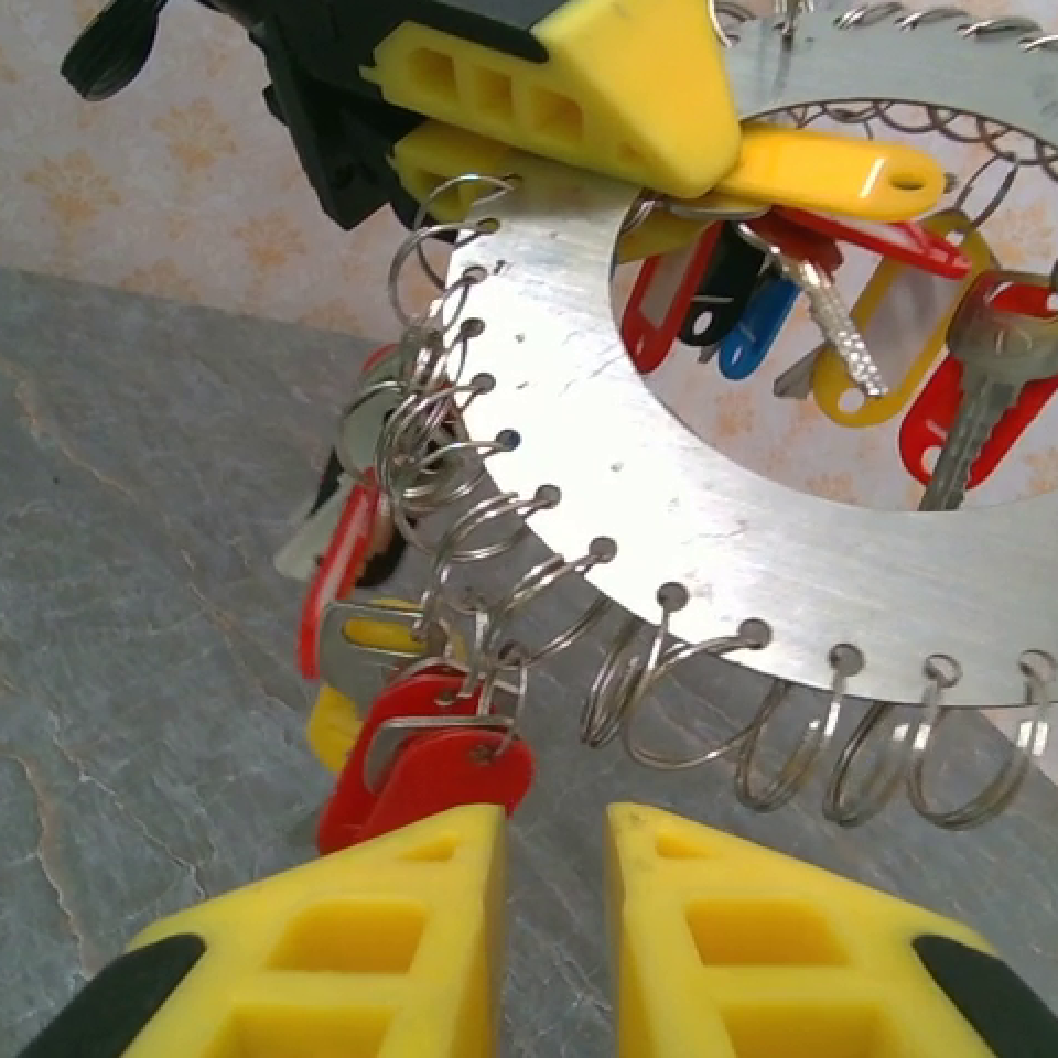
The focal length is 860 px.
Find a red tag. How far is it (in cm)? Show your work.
Location: (668, 281)
Endpoints: (636, 280), (690, 303)
Span in pixels = sqrt((690 - 636)^2 + (303 - 280)^2) = 59 px
Real span: about 1.3 cm
Depth = focal length * real span / span in pixels = 860 * 1.3 / 59 = 18.9 cm
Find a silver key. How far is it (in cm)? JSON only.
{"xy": [1006, 351], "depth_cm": 15.6}
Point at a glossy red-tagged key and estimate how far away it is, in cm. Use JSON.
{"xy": [924, 430], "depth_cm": 17.9}
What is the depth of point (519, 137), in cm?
15.0
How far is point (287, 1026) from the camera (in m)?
0.059
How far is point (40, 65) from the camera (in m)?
0.553
